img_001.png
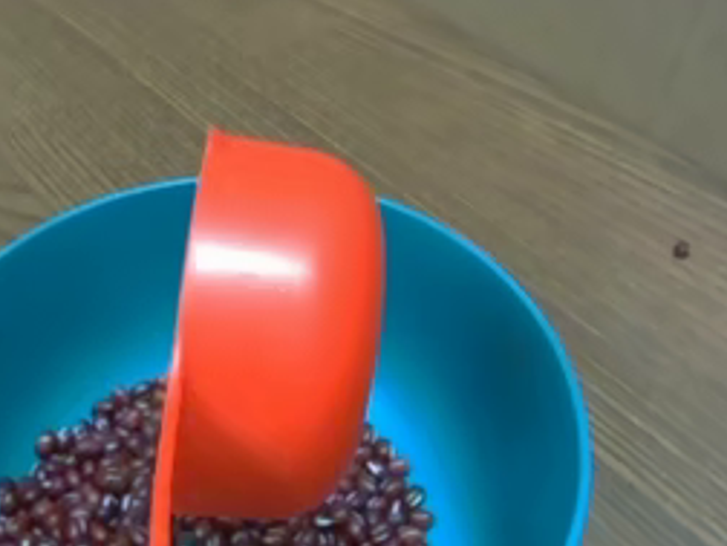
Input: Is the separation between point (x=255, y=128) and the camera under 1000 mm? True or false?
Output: True.
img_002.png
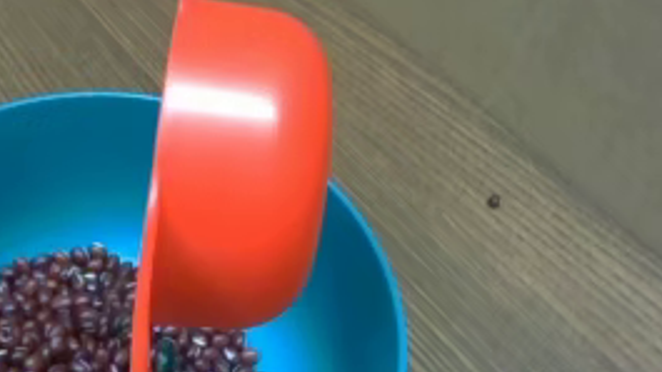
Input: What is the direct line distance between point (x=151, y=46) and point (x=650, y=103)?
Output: 263 mm.
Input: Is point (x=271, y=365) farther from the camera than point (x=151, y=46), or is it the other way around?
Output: Point (x=151, y=46).
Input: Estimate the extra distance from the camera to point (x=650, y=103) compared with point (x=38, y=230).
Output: 133 mm.
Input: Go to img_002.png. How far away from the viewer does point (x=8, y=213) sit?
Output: 282 mm.
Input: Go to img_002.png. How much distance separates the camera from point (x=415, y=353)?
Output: 368 mm.
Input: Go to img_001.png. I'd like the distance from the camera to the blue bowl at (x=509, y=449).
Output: 256 mm.
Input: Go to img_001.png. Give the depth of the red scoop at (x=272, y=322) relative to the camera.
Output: 128 mm.
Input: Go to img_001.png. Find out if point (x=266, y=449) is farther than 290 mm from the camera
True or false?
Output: False.
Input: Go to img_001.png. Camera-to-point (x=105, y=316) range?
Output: 287 mm.
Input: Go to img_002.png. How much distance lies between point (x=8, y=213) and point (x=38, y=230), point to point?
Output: 15 mm.
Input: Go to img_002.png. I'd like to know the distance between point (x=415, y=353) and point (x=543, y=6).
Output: 198 mm.
